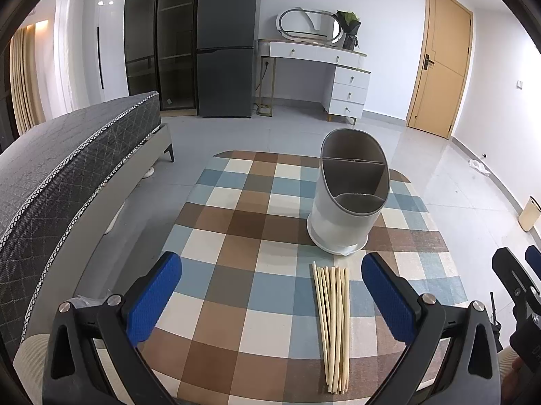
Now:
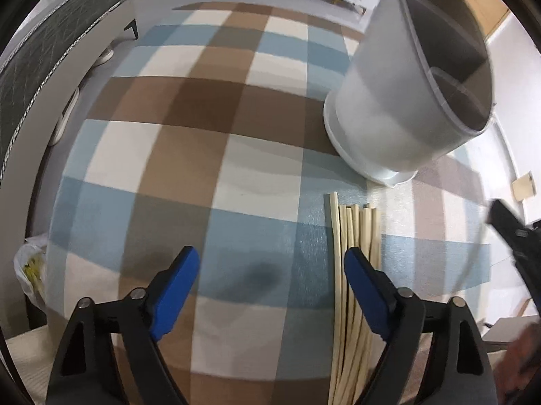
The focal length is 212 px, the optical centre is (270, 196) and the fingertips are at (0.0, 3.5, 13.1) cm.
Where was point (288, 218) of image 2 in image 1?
[291, 274]
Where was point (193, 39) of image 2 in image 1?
[233, 183]
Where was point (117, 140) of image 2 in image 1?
[200, 239]
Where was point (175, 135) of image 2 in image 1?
[234, 240]
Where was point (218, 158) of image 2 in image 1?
[256, 250]
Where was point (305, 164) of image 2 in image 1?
[299, 251]
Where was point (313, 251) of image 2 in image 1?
[305, 289]
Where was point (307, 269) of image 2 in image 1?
[302, 297]
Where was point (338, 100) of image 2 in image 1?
[311, 217]
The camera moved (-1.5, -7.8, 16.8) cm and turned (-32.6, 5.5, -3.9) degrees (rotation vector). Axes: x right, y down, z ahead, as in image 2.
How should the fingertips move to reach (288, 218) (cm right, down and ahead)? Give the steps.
Same point in image 1: (291, 274)
Lens distortion: too large to triangulate
Depth by eye ≈ 15.4 cm
Right of the camera = (x - centre x) × depth / focal length = (288 - 270) × 15.4 / 212 = 1.3 cm
Down from the camera = (y - centre y) × depth / focal length = (218 - 196) × 15.4 / 212 = 1.6 cm
From the fingertips = (right, down, depth) - fingertips = (1.3, 1.6, 15.4) - (0.0, 3.5, 13.1) = (1.3, -1.9, 2.3) cm
Between the fingers? no
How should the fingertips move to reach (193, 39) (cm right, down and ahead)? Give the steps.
Same point in image 1: (233, 183)
Lens distortion: too large to triangulate
Depth by eye ≈ 20.1 cm
Right of the camera ≈ -9.9 cm
Down from the camera ≈ -20.2 cm
From the fingertips = (right, down, depth) - fingertips = (-9.9, -20.2, 20.1) - (0.0, 3.5, 13.1) = (-9.9, -23.7, 7.0) cm
Between the fingers? no
